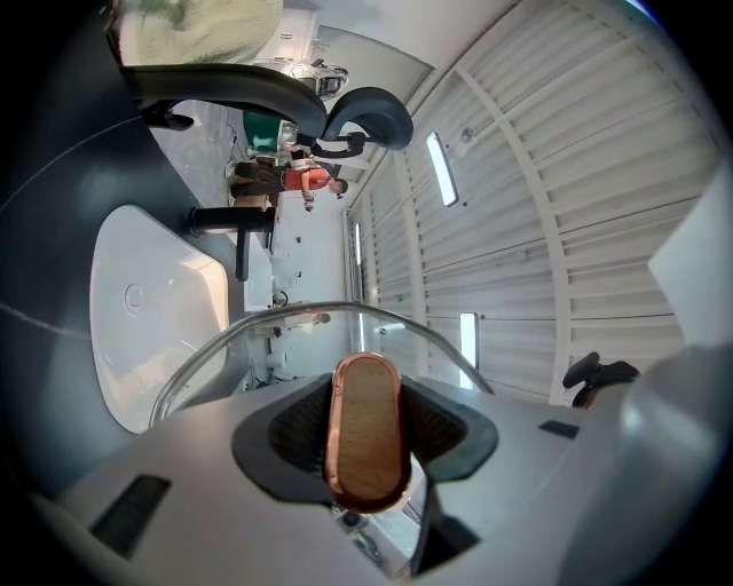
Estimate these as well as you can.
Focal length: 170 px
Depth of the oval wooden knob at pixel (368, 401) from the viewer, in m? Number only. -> 0.088
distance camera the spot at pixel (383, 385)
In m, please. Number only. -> 0.095
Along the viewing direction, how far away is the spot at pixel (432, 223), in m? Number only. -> 2.419
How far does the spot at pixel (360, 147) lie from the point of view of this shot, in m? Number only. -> 0.337
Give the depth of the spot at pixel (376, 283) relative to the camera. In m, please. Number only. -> 4.075
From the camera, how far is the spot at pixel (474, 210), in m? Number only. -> 1.745
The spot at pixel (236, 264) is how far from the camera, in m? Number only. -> 0.282
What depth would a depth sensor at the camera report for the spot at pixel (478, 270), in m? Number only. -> 1.776
